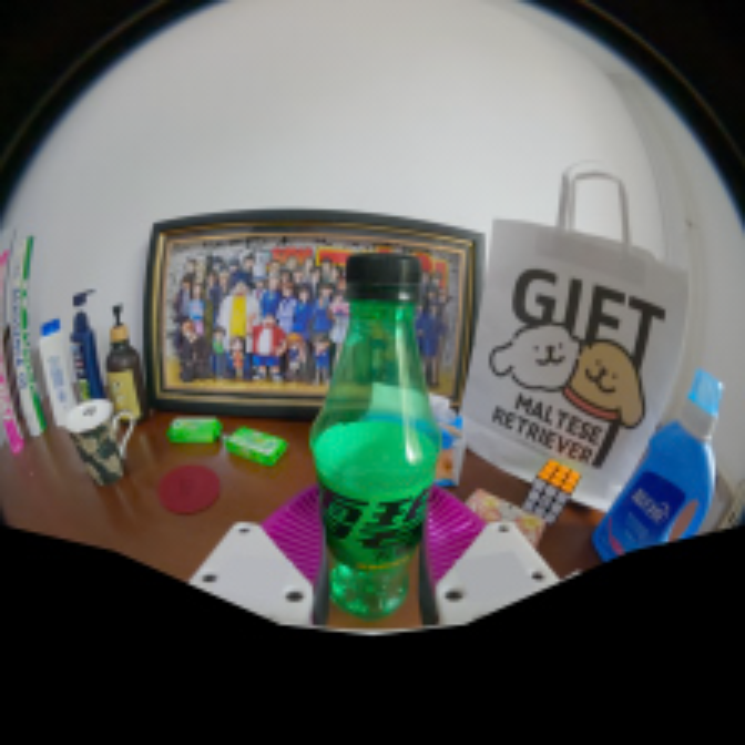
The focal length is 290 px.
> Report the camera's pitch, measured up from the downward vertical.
70 deg.
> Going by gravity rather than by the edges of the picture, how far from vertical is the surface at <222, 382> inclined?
9 deg.
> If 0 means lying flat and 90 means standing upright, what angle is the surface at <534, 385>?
86 deg.
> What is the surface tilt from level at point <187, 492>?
1 deg.
